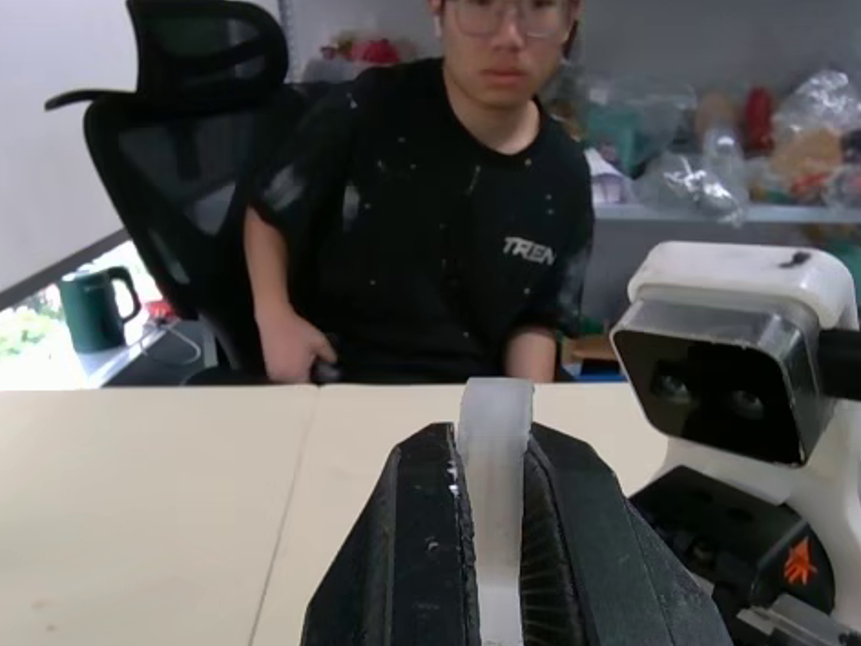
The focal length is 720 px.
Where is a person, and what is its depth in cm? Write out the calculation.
Position in the image: (466, 188)
Edge pixels: (268, 169), (587, 167)
Size in the image = √((587 - 268)² + (169 - 167)²) = 319 px
Real size ≈ 42.0 cm
Depth = focal length · real size / size in the image = 720 · 42.0 / 319 = 94.8 cm
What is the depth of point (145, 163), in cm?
99.1
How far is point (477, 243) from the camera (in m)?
0.937
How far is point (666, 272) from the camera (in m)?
0.166
